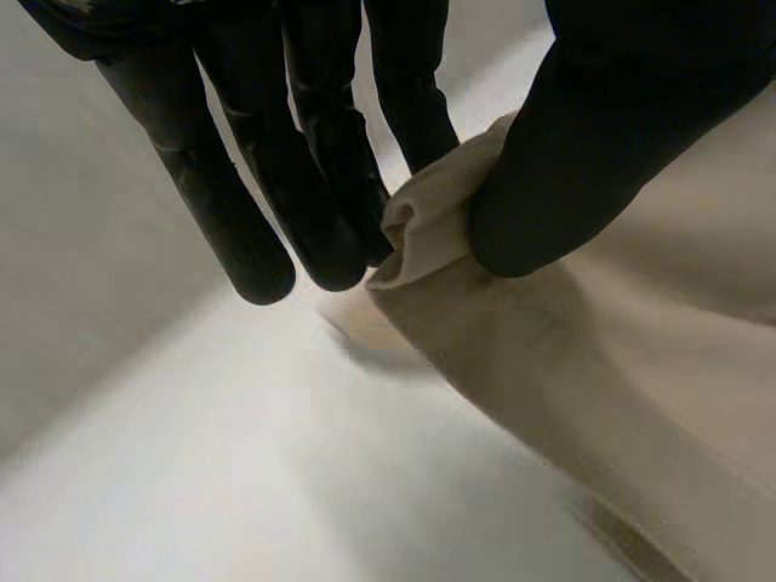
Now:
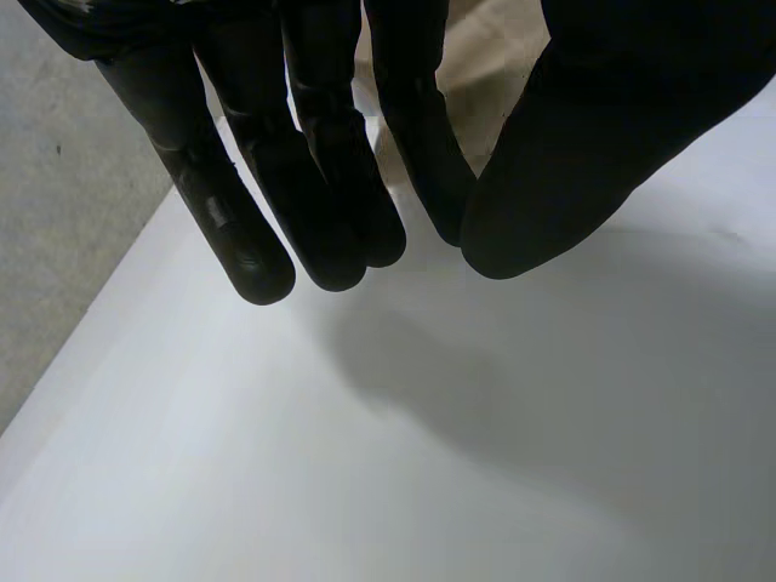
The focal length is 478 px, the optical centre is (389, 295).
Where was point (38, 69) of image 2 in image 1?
[126, 219]
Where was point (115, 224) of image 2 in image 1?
[140, 327]
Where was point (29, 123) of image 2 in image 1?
[107, 251]
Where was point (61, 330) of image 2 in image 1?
[72, 396]
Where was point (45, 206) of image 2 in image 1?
[96, 306]
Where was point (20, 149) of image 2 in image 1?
[94, 267]
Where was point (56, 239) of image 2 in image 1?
[94, 330]
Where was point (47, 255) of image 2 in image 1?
[84, 340]
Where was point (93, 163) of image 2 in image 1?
[140, 283]
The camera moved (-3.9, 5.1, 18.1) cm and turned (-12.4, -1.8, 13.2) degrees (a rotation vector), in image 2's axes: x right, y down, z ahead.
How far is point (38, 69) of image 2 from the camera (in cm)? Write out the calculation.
In image 1: (126, 219)
Lens distortion: small
Without the rotation = (126, 219) rotated by (12.4, 1.8, -13.2) degrees = (111, 175)
Parallax in y = 175 - 69 = 106 px
Pixels from centre = 175 - 295 = -120 px
Depth = (focal length · move down - pixels from centre · move ahead) / parallax = (478 · 5.1 - (-120) · 18.1) / 106 = (2437.8 - (-2172)) / 106 = 4609.8 / 106 = 43.5 cm
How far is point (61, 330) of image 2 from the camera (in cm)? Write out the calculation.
In image 1: (72, 396)
Lens distortion: small
Without the rotation = (72, 396) rotated by (12.4, 1.8, -13.2) degrees = (122, 355)
Parallax in x = 122 - 61 = 61 px
Pixels from centre = 122 - 389 = -267 px
Depth = (focal length · move right - pixels from centre · move ahead) / parallax = (478 · (-3.9) - (-267) · 18.1) / 61 = (-1864.2 - (-4832.7)) / 61 = 2968.5 / 61 = 48.7 cm
